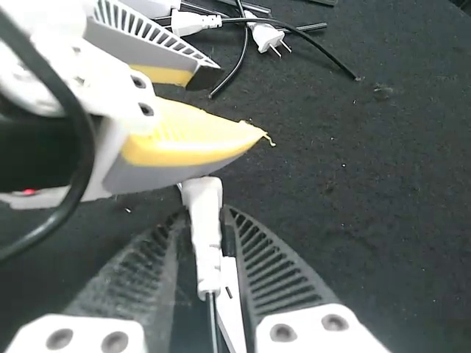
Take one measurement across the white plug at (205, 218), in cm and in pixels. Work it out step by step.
Physical size ~ 3.8 cm
Endpoints: (199, 177), (218, 292)
Apparent size = sqrt((218 - 199)**2 + (292 - 177)**2) = 117 px
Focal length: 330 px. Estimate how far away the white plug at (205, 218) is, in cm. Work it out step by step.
Distance from the camera = focal length * physical size / apparent size = 330 * 3.8 / 117 = 10.7 cm
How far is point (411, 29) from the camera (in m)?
0.326
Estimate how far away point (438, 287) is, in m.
0.213
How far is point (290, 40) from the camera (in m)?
0.287
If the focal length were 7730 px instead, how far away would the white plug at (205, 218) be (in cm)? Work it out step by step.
Distance from the camera = focal length * physical size / apparent size = 7730 * 3.8 / 117 = 251.1 cm
